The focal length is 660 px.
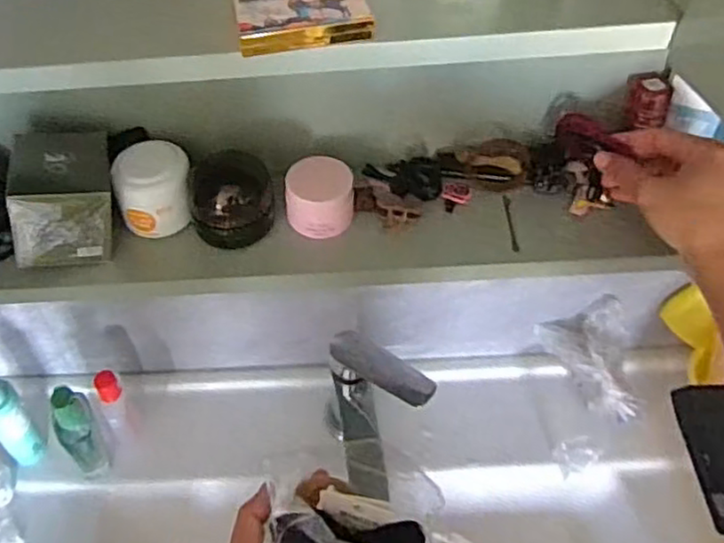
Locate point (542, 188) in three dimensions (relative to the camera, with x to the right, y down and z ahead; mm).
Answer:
(132, -66, 520)

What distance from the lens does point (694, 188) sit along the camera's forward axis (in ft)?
1.43

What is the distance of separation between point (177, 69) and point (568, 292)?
0.53 metres

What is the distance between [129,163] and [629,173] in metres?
0.35

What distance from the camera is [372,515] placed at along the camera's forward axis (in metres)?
0.44

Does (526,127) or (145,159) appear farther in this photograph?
(526,127)

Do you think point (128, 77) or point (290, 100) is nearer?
point (128, 77)

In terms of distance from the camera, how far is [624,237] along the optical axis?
52.1cm

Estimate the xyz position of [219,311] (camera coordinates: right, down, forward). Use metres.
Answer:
(-0.157, 0.041, 0.715)

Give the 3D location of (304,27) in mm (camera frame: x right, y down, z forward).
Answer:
(-32, -133, 342)

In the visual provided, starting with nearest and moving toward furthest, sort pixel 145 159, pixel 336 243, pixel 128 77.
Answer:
pixel 128 77 → pixel 145 159 → pixel 336 243

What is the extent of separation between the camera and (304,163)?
480mm

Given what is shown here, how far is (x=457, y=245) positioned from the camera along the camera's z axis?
52.0cm

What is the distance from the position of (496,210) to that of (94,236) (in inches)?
11.80

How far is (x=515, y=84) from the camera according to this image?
51.2 cm

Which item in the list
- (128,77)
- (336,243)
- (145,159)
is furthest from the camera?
(336,243)

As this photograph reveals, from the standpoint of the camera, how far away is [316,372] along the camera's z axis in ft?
2.55

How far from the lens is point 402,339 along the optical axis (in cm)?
76.6

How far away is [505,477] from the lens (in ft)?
2.51

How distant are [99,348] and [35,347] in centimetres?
7.2

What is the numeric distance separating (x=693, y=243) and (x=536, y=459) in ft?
1.30

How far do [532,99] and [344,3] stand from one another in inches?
8.30
